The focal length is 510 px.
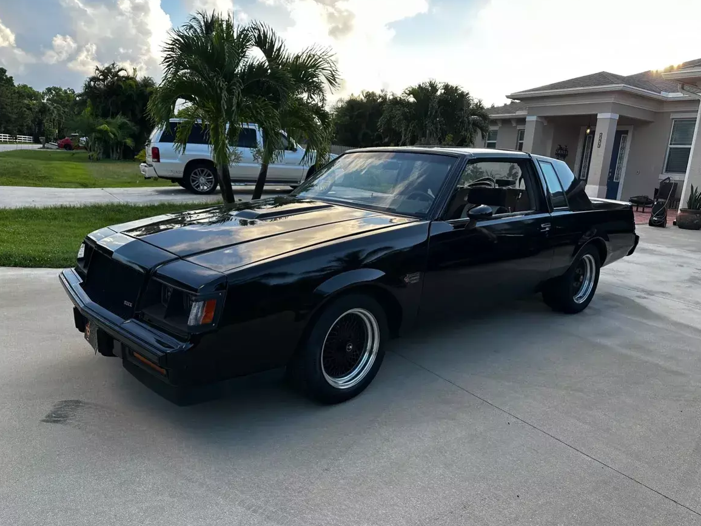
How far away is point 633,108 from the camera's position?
16.2m

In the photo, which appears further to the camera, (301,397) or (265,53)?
(265,53)

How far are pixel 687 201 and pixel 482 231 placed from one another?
1170 cm

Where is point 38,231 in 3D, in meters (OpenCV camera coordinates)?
(-4.59, -0.46, 7.55)

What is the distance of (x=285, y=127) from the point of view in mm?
8156

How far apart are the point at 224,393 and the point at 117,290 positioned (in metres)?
0.91

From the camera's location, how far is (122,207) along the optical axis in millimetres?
9752

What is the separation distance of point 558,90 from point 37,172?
17159mm

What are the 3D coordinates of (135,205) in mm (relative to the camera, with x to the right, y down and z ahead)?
(-4249, -1126, 10135)

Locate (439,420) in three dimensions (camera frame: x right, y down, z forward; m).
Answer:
(0.55, 0.98, 3.18)

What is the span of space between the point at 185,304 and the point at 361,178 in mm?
2105

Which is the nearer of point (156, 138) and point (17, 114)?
point (156, 138)

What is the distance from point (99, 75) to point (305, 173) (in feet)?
86.9

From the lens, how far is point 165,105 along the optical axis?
748 cm

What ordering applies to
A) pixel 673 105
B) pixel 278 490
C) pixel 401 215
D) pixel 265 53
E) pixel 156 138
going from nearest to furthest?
pixel 278 490, pixel 401 215, pixel 265 53, pixel 156 138, pixel 673 105

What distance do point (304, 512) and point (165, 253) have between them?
61.8 inches

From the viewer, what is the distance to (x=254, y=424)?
3.00 m

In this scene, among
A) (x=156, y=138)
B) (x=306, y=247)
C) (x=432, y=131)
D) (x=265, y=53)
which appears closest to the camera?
(x=306, y=247)

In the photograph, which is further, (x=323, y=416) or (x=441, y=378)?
(x=441, y=378)

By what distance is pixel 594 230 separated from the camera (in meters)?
5.25

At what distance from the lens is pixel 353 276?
306 centimetres

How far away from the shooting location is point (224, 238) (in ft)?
10.2

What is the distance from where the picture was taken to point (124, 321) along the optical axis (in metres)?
2.85
